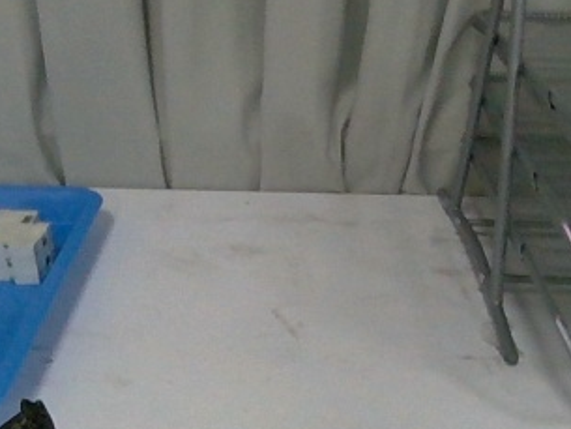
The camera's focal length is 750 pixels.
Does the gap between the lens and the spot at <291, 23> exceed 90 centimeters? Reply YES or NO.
NO
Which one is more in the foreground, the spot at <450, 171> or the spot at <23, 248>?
The spot at <23, 248>
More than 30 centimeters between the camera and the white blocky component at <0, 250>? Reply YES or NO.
YES
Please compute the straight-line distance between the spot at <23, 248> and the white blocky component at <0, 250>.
About 1.8 centimeters
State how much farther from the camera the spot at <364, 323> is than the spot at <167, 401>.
About 8.3 centimeters
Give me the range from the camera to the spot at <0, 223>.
About 60.6 centimeters
